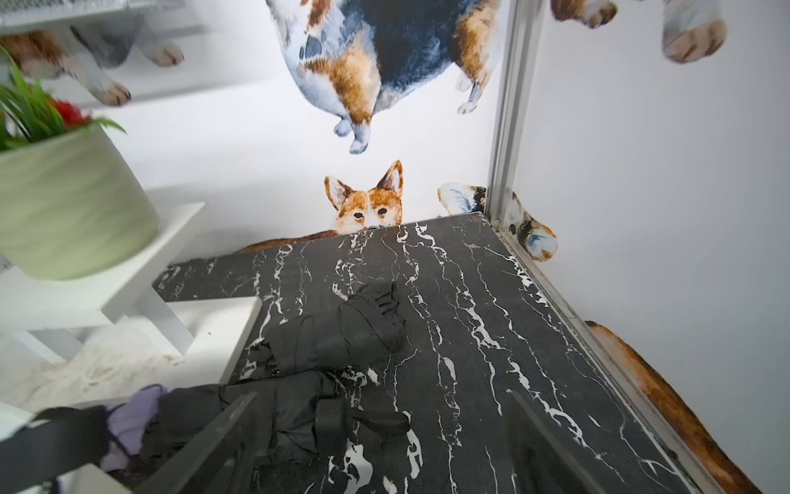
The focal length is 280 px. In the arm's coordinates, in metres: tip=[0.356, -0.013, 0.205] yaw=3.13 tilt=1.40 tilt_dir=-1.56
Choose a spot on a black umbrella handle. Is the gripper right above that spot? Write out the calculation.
Black umbrella handle: at (329, 421)
Going straight down, the gripper lands: below the picture
Error right in the picture ≈ -0.065 m
Error up in the picture ≈ 0.061 m
Picture right, in the arm's axes = (cos(yaw), sin(yaw)) = (cos(3.13), sin(3.13)) = (-1.000, 0.012)
Picture up, in the arm's axes = (-sin(yaw), cos(yaw)) = (-0.012, -1.000)
Move = error right · picture right + error up · picture up = -0.065 · (-1.000, 0.012) + 0.061 · (-0.012, -1.000) = (0.064, -0.062) m
Goal = tip + move = (0.356, -0.013) + (0.064, -0.062) = (0.420, -0.075) m
Distance to move = √(0.064² + (-0.062)²) = 0.089 m
Lined up (within 0.02 m)? 0.089 ≥ 0.02, so no
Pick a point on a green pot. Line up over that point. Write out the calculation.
Green pot: at (72, 201)
Going straight down, the gripper lands: below the picture
Error right in the picture ≈ -0.226 m
Error up in the picture ≈ 0.134 m
Picture right, in the arm's axes = (cos(yaw), sin(yaw)) = (cos(3.13), sin(3.13)) = (-1.000, 0.012)
Picture up, in the arm's axes = (-sin(yaw), cos(yaw)) = (-0.012, -1.000)
Move = error right · picture right + error up · picture up = -0.226 · (-1.000, 0.012) + 0.134 · (-0.012, -1.000) = (0.224, -0.137) m
Goal = tip + move = (0.356, -0.013) + (0.224, -0.137) = (0.580, -0.150) m
Distance to move = √(0.224² + (-0.137)²) = 0.263 m
Lined up before moving (within 0.02 m)? 0.263 ≥ 0.02, so no
